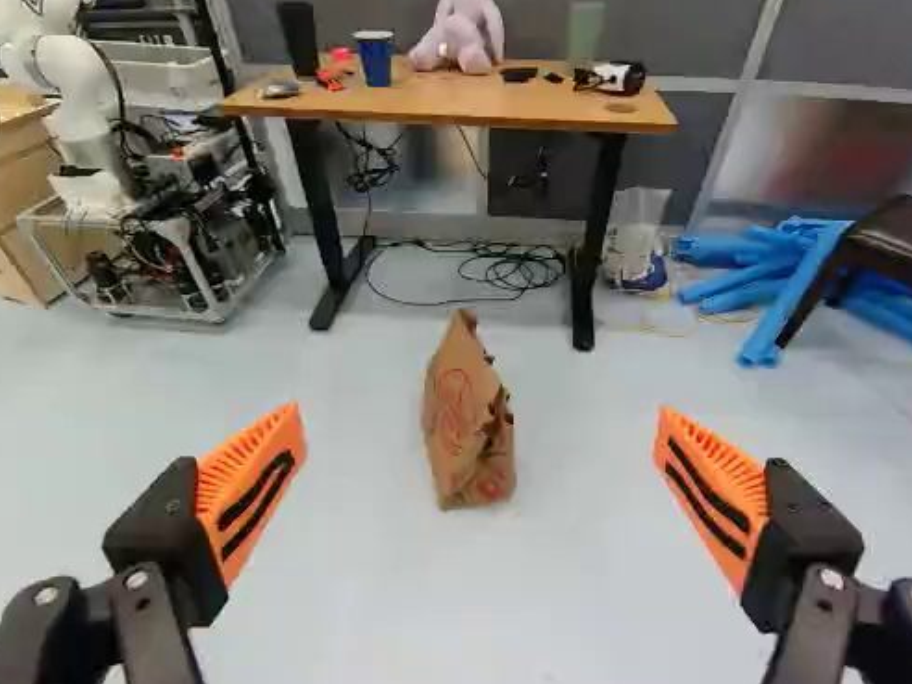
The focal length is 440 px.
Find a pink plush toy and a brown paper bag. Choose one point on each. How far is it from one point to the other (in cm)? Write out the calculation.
Pink plush toy: pixel (464, 36), depth ≈ 124.9 cm
Brown paper bag: pixel (468, 421), depth ≈ 97.4 cm
Difference in the image plane ≈ 102.9 cm
Depth difference = 124.9 - 97.4 = 27.5 cm
Straight-line distance = sqrt(difference in the image plane^2 + depth difference^2) = sqrt(102.9^2 + 27.5^2) = 106.5 cm
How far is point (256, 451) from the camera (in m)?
0.147
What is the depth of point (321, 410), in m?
1.254
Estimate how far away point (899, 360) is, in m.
1.429
